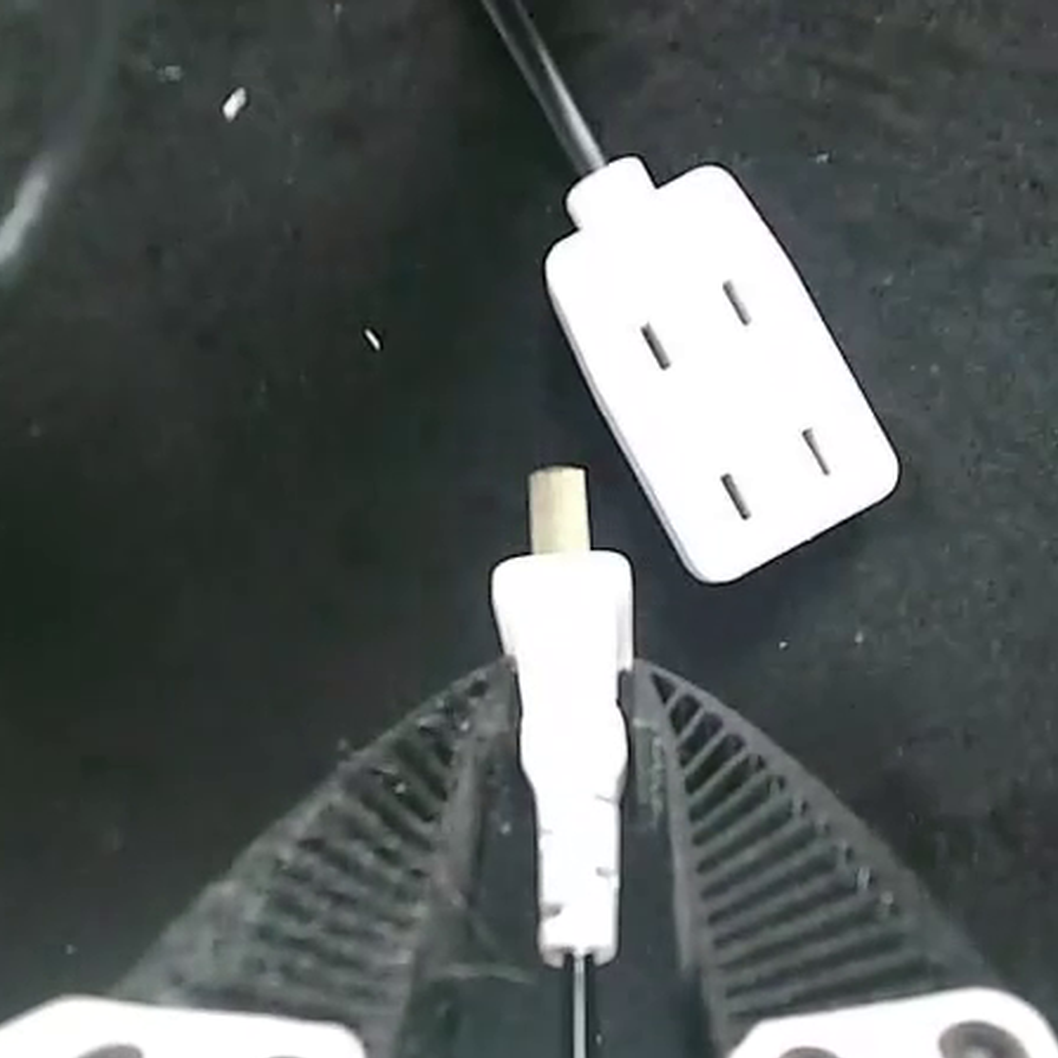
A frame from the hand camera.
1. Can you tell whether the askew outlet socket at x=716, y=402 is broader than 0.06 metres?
no
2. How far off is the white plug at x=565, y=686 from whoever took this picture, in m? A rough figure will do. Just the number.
0.12
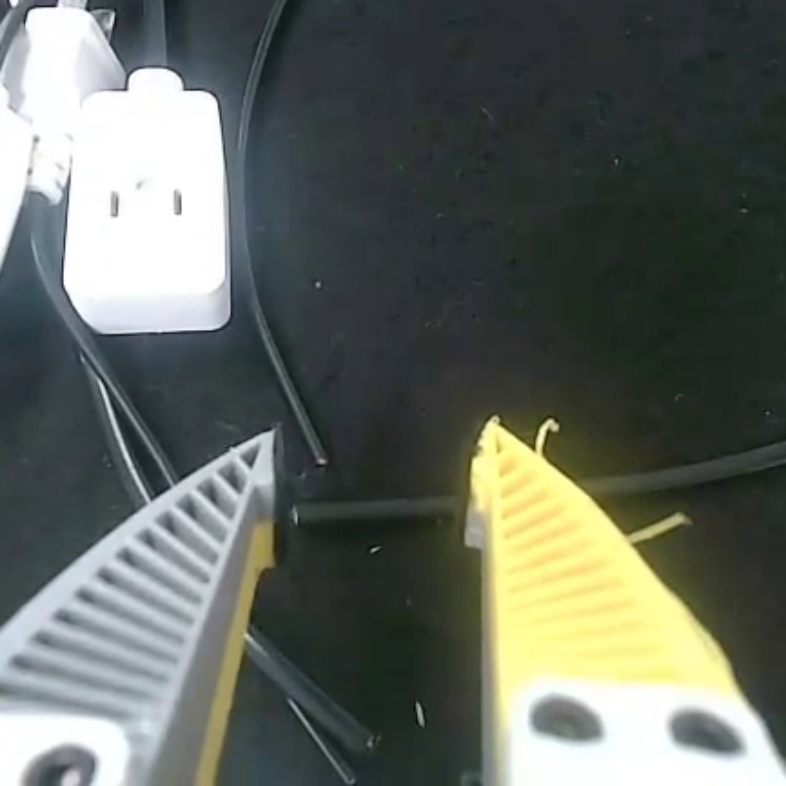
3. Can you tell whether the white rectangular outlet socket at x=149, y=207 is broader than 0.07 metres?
no
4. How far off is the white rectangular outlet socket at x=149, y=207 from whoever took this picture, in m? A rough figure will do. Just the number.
0.16
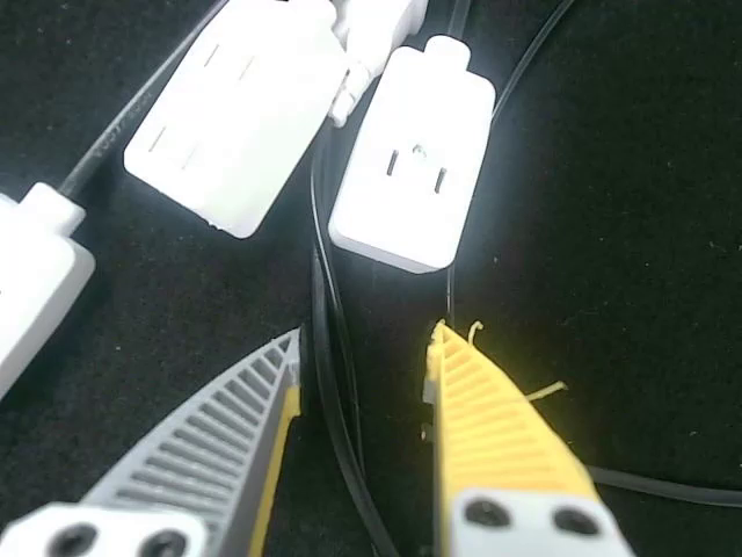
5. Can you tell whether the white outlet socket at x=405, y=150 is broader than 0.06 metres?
no
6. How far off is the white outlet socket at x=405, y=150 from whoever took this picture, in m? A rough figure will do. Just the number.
0.13
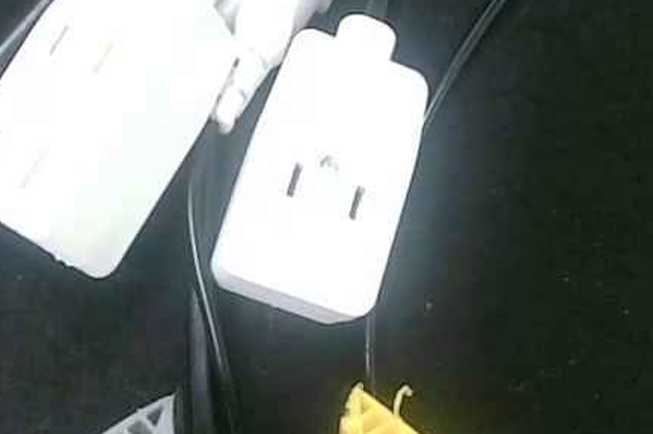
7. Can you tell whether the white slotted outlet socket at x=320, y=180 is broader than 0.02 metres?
yes
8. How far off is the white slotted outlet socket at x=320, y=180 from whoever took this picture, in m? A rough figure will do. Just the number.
0.13
